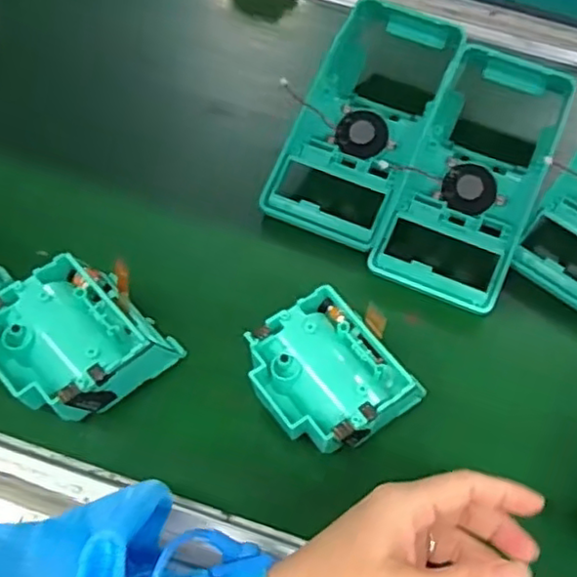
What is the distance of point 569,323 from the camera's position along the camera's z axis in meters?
0.379

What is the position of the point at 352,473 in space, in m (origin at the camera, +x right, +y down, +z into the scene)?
(0.035, 0.096, 0.322)

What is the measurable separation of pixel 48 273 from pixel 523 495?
0.875ft

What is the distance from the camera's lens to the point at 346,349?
32.6 centimetres

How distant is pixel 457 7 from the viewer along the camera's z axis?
524 millimetres

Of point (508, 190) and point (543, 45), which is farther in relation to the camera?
point (543, 45)

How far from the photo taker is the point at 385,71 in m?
0.509

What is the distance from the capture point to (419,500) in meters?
0.261

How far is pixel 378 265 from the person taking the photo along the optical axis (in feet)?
1.275

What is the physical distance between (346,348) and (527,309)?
5.30 inches

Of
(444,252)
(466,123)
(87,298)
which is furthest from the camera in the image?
(466,123)

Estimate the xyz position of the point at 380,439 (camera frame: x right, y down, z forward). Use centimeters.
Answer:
(5.0, 8.1, 33.0)

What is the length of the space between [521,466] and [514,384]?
4.9cm

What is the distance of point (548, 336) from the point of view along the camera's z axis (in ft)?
1.217

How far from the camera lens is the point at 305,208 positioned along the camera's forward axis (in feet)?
1.363

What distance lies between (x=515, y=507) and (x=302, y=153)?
256 millimetres

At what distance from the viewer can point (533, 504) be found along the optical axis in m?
0.277

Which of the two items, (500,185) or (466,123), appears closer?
(500,185)

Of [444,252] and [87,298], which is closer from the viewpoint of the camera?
[87,298]

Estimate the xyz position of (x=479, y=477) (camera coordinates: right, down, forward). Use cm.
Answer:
(8.6, 8.5, 27.2)

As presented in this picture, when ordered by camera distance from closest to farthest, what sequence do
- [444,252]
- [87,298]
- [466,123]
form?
[87,298] < [444,252] < [466,123]

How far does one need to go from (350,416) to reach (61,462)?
6.10 inches

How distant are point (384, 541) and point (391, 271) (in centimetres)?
18.2
